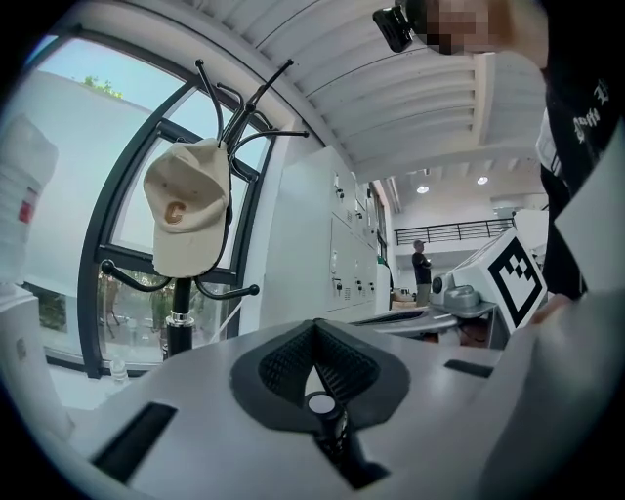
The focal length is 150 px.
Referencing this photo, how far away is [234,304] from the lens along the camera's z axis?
0.93 meters

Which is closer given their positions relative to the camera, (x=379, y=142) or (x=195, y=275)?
(x=195, y=275)

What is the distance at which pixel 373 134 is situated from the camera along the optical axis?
152.7 centimetres

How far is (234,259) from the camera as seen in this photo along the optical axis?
3.163 ft

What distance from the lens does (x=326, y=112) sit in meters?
1.34

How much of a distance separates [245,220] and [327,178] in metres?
0.68

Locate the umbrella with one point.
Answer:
[330,426]

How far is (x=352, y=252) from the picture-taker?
32.34 inches

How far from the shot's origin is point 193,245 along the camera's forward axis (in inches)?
8.13

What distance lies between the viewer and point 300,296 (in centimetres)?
63.5

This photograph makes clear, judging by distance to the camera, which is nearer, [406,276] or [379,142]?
[379,142]

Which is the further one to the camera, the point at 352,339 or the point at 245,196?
the point at 245,196

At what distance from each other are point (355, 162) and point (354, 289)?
81.11 inches

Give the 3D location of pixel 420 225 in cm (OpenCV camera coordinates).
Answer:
(509.5, -115.9, 598.5)

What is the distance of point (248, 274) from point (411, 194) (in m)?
7.72

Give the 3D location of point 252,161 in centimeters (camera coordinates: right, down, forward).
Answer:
(-53.7, -79.7, 116.3)

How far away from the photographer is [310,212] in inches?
28.15

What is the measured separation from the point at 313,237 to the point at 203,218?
1.604 feet
